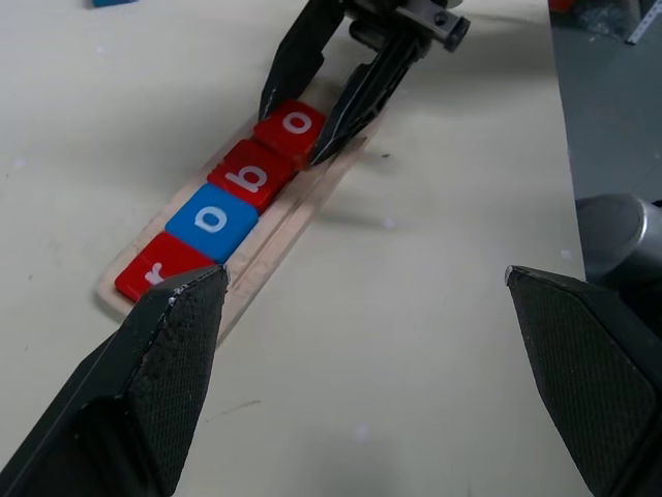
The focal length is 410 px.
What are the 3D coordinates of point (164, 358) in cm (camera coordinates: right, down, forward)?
(-2.8, 1.8, 6.8)

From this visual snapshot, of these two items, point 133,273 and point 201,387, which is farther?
point 133,273

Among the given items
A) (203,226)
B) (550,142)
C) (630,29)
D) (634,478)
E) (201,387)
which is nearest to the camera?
(634,478)

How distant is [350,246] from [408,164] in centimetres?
6.0

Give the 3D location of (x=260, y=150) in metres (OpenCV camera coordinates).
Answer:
(-0.035, -0.050, 0.204)

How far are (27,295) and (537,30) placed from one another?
13.32 inches

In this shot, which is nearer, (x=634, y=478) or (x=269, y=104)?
(x=634, y=478)

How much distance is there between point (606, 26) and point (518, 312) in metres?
1.65

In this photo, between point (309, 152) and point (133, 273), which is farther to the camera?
point (309, 152)

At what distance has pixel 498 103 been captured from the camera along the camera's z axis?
0.24 m

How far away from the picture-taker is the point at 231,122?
222mm

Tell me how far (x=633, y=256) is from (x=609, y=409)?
305mm

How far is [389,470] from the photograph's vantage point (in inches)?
5.85

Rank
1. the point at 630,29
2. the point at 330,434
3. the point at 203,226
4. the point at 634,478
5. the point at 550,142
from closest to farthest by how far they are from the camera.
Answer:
1. the point at 634,478
2. the point at 330,434
3. the point at 203,226
4. the point at 550,142
5. the point at 630,29

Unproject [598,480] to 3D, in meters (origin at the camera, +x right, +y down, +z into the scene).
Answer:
(0.044, 0.038, 0.067)

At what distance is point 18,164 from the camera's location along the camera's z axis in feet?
0.66

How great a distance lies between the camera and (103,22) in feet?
0.84

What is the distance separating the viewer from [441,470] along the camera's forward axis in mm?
149

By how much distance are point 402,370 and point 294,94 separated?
0.495 ft

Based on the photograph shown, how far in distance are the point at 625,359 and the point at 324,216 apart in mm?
149

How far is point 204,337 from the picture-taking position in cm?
8.7

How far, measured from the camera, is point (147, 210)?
194 millimetres

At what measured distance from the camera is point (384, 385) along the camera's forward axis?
0.16 m
